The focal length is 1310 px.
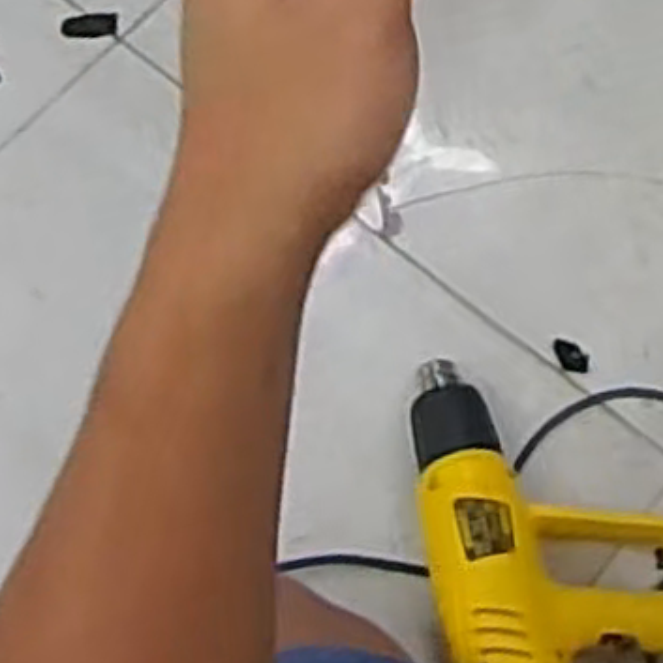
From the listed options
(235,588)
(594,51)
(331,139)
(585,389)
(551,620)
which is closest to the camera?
(331,139)

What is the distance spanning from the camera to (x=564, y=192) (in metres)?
1.069

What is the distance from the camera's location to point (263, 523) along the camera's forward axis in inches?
15.11

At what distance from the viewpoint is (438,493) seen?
925 millimetres

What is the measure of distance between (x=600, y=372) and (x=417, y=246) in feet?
0.569

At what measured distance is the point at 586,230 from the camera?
105.6 centimetres

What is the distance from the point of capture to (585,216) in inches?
41.74

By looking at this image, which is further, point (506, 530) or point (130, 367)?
point (506, 530)

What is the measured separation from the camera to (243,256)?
0.327 meters

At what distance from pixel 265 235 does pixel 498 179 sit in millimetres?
768

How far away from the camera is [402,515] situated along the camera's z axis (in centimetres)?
96.5

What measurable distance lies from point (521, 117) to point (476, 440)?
0.945ft

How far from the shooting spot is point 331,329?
3.316 ft

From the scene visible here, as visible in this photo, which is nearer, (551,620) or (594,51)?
(551,620)

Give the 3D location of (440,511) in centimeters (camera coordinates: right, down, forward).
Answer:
(7.6, 12.5, 91.8)

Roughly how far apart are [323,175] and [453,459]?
2.072 feet

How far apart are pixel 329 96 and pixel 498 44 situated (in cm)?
82.6

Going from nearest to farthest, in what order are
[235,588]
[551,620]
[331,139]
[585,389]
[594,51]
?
[331,139] < [235,588] < [551,620] < [585,389] < [594,51]

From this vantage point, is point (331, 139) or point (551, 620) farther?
point (551, 620)

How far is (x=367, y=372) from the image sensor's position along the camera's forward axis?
1.005 metres

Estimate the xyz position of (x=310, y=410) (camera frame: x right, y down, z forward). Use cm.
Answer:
(-1.5, 5.9, 99.7)

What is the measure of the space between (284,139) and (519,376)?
2.334 feet

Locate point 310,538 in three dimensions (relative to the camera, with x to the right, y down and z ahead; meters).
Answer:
(-0.014, 0.149, 0.964)
